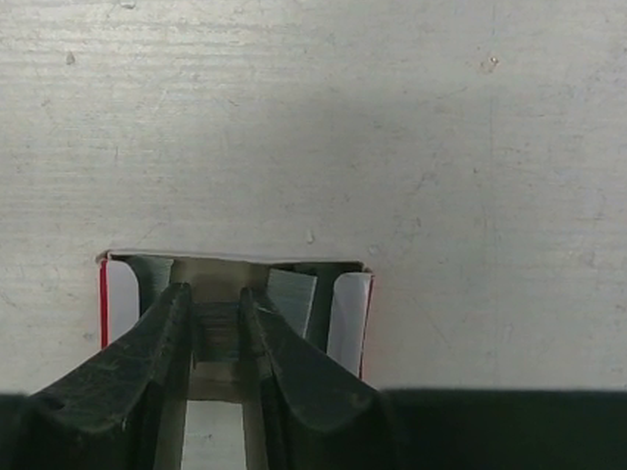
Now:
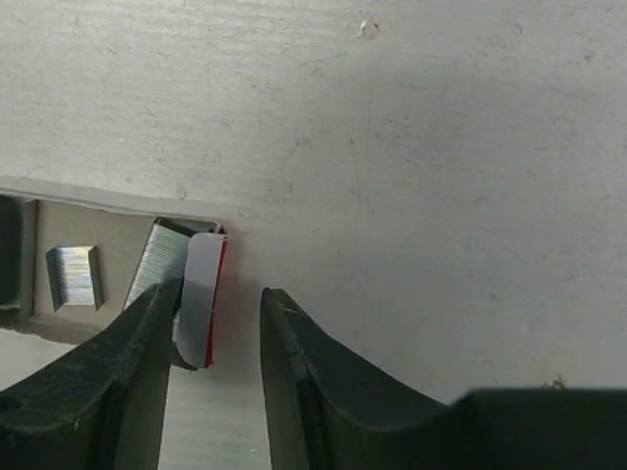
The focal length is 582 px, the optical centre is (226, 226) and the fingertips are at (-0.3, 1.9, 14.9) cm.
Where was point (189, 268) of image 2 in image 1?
[335, 310]
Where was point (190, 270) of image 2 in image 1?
[337, 312]
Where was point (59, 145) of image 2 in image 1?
[181, 200]
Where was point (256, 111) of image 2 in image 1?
[381, 150]
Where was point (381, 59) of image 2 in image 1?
[500, 91]
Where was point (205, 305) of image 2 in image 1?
[355, 346]
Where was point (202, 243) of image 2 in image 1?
[348, 284]
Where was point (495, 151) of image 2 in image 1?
[611, 168]
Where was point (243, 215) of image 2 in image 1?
[372, 253]
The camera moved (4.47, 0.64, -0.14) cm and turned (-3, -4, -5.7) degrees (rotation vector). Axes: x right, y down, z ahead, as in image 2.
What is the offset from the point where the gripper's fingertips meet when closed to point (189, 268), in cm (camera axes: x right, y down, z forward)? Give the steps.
In image 1: (335, 310)
Lens distortion: small
With the camera's turn undone = (335, 310) rotated by (3, 4, 5.7) degrees = (369, 293)
Shift in x = 369 - 189 = 180 px
Pixels from centre = 369 - 226 = 143 px
Depth = (focal length × move right - pixels from centre × move ahead) / shift = (582 × 4.47 - 143 × (-0.14)) / 180 = (2601.54 - (-20.02)) / 180 = 2621.56 / 180 = 14.6 cm
Right of the camera = (x - centre x) × depth / focal length = (189 - 226) × 14.6 / 582 = -0.9 cm
Down from the camera = (y - centre y) × depth / focal length = (268 - 226) × 14.6 / 582 = 1.1 cm
Offset = (right, down, depth) - fingertips = (-0.9, 1.1, 14.6) - (-0.3, 1.9, 14.9) = (-0.6, -0.8, -0.3) cm
Would the fingertips close on that exact spot? yes
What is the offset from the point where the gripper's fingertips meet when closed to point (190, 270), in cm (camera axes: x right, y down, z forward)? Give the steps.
In image 1: (337, 312)
Lens distortion: small
With the camera's turn undone = (337, 312) rotated by (3, 4, 5.7) degrees = (371, 295)
Shift in x = 371 - 190 = 181 px
Pixels from centre = 371 - 226 = 145 px
Depth = (focal length × move right - pixels from centre × move ahead) / shift = (582 × 4.47 - 145 × (-0.14)) / 181 = (2601.54 - (-20.3)) / 181 = 2621.84 / 181 = 14.5 cm
Right of the camera = (x - centre x) × depth / focal length = (190 - 226) × 14.5 / 582 = -0.9 cm
Down from the camera = (y - centre y) × depth / focal length = (270 - 226) × 14.5 / 582 = 1.1 cm
Offset = (right, down, depth) - fingertips = (-0.9, 1.1, 14.5) - (-0.3, 1.9, 14.9) = (-0.6, -0.8, -0.4) cm
Would the fingertips close on that exact spot? yes
